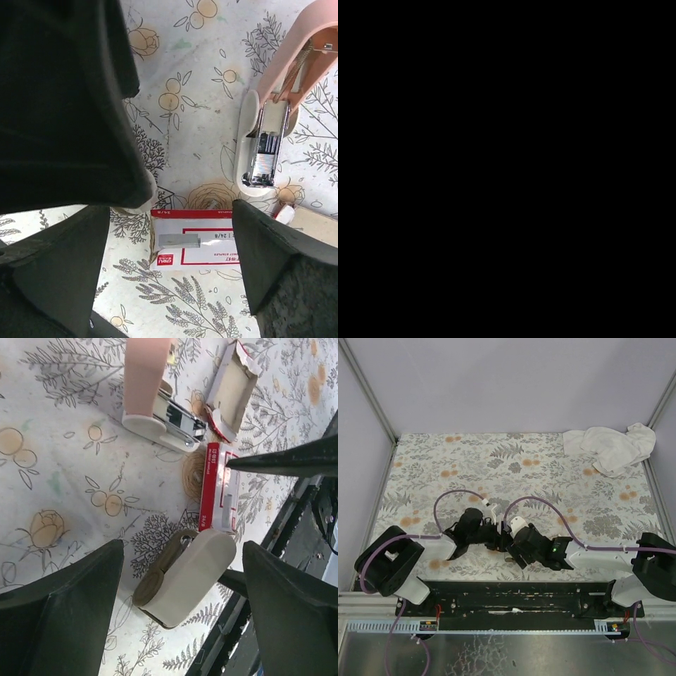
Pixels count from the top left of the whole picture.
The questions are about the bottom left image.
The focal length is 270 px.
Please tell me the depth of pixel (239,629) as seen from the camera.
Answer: Approximately 0.258 meters
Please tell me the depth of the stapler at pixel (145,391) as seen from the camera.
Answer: Approximately 0.123 meters
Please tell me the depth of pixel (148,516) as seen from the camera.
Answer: Approximately 0.181 meters
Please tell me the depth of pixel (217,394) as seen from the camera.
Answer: Approximately 0.223 meters
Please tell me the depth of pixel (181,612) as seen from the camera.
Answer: Approximately 0.161 meters
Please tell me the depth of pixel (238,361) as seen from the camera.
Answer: Approximately 0.234 meters
